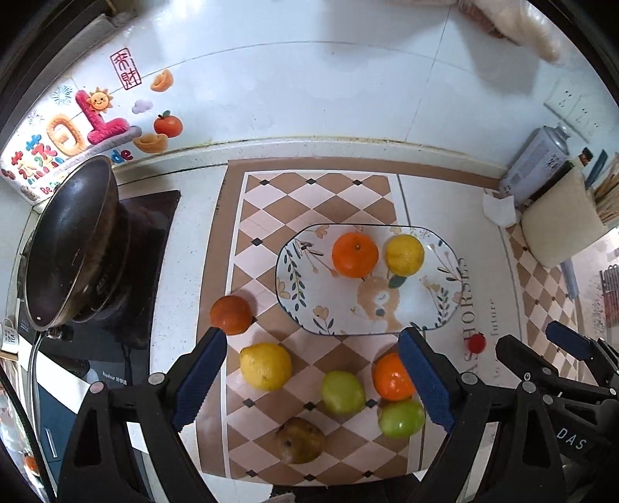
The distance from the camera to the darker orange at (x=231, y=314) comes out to 27 cm.
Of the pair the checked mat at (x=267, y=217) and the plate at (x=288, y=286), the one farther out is the checked mat.
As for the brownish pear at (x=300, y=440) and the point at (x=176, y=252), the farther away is the point at (x=176, y=252).
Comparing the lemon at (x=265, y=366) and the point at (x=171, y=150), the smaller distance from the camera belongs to the lemon at (x=265, y=366).
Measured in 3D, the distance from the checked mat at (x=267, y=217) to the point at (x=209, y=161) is 19 cm.
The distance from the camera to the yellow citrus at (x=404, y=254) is 29 cm.
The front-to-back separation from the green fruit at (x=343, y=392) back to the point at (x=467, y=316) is 7 cm.
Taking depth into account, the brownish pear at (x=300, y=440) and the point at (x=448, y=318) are 25 cm apart.
